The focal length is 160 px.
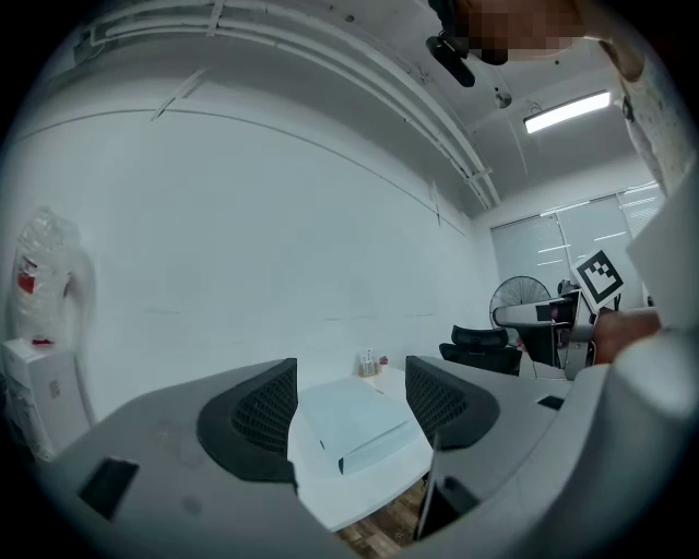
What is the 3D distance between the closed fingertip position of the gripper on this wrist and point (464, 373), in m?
0.07

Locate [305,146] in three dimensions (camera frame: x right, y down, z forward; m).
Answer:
(-0.293, -0.818, 0.851)

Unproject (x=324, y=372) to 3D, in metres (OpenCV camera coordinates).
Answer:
(-0.132, 0.462, 0.724)

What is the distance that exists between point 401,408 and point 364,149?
164.5 cm

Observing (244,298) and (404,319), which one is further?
(404,319)

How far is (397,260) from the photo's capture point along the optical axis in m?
1.13

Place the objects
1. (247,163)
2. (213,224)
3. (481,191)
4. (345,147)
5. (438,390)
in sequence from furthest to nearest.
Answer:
1. (481,191)
2. (345,147)
3. (247,163)
4. (213,224)
5. (438,390)

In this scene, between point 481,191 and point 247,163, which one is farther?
point 481,191

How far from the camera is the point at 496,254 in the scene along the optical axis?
2.06m

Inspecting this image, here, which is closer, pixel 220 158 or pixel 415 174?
pixel 220 158

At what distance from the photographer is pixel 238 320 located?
1.866ft

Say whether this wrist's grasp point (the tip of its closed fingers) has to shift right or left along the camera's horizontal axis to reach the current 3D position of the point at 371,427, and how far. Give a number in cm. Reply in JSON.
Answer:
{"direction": "right", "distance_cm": 3.8}

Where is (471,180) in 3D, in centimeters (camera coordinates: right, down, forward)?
(152.5, -124.2, 166.1)

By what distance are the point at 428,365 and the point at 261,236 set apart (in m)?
0.77

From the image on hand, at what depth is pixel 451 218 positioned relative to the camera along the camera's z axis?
1.87 m

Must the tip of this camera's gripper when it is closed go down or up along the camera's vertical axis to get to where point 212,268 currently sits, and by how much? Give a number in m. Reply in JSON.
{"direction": "up", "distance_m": 0.090}

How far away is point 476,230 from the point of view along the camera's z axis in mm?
2318

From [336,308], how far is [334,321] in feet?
0.22

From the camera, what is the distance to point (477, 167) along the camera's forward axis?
57.78 inches

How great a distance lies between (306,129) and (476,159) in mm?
1834

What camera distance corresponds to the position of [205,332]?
19.26 inches

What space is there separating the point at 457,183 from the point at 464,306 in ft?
7.31

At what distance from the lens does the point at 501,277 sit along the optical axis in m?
1.96

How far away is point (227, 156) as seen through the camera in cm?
59.6

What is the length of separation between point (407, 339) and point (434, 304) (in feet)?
1.47

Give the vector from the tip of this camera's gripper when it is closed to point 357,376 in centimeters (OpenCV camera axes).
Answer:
(2.1, 48.0, 69.9)

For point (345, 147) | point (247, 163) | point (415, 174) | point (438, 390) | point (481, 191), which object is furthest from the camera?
point (481, 191)
